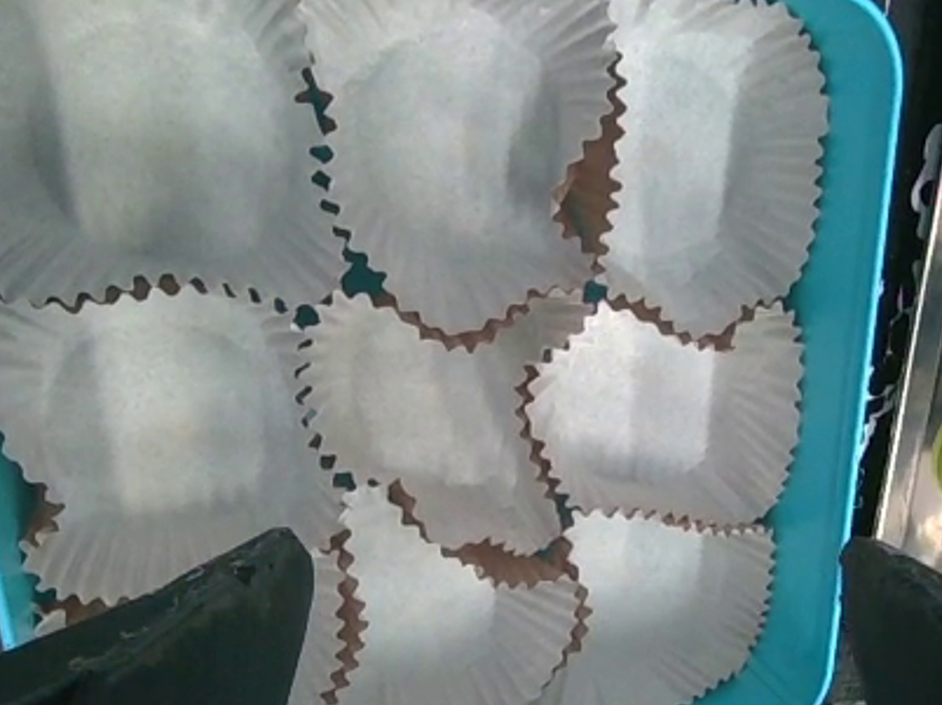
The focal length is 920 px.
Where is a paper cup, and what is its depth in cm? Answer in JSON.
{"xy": [465, 78], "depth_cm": 20.3}
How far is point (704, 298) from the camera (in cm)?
22.8
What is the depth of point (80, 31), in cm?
17.6
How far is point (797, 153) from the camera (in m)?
0.22
